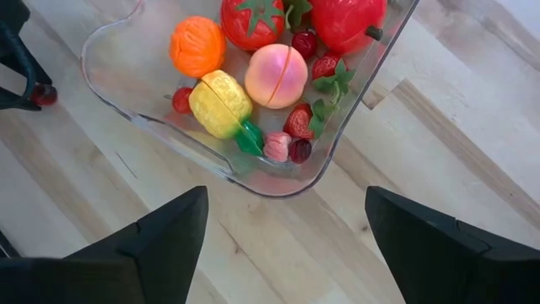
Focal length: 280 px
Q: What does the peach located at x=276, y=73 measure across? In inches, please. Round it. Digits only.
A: 2
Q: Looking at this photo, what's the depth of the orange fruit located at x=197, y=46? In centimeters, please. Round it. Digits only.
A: 22
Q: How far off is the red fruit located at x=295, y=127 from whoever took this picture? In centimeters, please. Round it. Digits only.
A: 23
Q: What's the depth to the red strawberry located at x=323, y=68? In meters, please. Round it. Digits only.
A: 0.23
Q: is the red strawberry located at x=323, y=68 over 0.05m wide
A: No.
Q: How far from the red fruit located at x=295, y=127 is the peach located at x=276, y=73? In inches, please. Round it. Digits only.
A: 2
